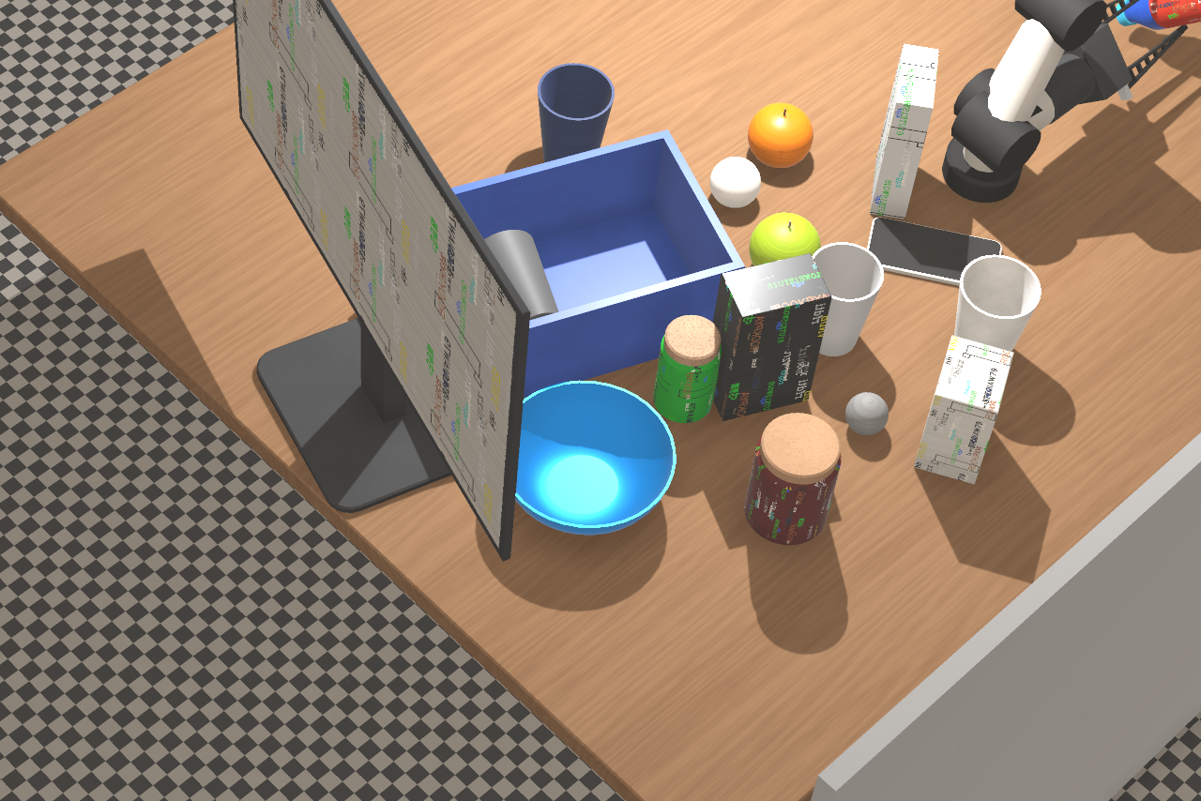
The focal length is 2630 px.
From the viewpoint, the cup seen at (573,109) is farther than the spot at pixel (342,165) by approximately 0.5 m.
The jar seen at (687,369) sits 2.7 m from the camera.
The camera's distance to the monitor seen at (391,278) comes out to 2.5 m.
